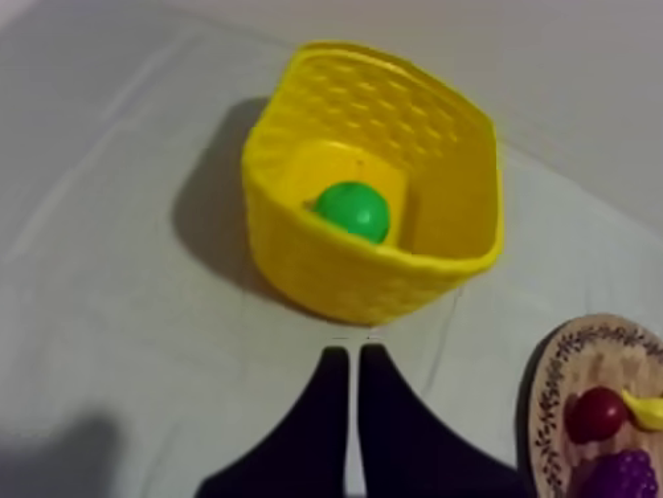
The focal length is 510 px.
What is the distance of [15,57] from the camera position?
450mm

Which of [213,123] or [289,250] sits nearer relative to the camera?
[289,250]

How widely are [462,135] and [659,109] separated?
31.1 centimetres

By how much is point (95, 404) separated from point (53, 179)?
20.0 centimetres

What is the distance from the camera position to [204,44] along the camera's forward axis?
1.823 ft

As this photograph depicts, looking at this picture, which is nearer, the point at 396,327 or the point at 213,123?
the point at 396,327

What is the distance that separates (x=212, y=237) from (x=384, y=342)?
0.164 m

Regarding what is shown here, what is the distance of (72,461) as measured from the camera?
0.269 m

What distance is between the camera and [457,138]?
47.2 cm

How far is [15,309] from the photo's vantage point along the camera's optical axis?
31.3 cm

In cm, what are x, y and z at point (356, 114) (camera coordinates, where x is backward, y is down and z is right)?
(-49.4, -13.2, 2.4)

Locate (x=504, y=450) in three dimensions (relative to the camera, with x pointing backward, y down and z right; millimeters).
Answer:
(-382, 167, 142)

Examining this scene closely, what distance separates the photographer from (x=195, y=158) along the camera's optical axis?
0.454 metres

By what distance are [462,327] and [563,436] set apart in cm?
13.8

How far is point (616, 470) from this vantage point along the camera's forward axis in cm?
34.5

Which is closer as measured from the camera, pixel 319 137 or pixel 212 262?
pixel 212 262

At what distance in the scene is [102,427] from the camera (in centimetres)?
29.1

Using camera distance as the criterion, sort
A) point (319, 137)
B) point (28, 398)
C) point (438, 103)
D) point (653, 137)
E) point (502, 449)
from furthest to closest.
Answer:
point (653, 137)
point (319, 137)
point (438, 103)
point (502, 449)
point (28, 398)

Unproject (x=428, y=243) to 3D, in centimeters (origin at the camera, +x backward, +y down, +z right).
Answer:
(-46.2, -0.5, 8.8)

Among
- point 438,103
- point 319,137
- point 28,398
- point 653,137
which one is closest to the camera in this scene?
point 28,398

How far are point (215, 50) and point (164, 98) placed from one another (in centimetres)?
11.0

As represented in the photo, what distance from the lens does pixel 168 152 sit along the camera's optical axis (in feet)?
1.465

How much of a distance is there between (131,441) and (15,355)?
101 millimetres
